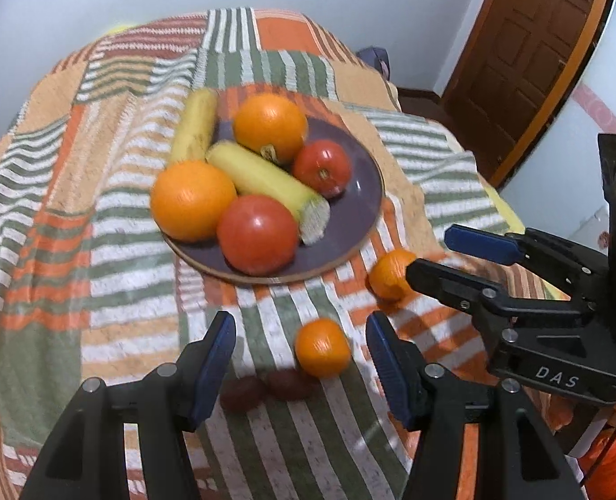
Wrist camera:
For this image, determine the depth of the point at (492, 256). 15.0 cm
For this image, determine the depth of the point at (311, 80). 35.6 cm
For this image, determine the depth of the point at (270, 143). 20.3 cm
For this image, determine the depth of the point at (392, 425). 13.4 cm
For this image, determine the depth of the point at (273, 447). 12.2 cm
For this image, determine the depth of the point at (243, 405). 12.7 cm
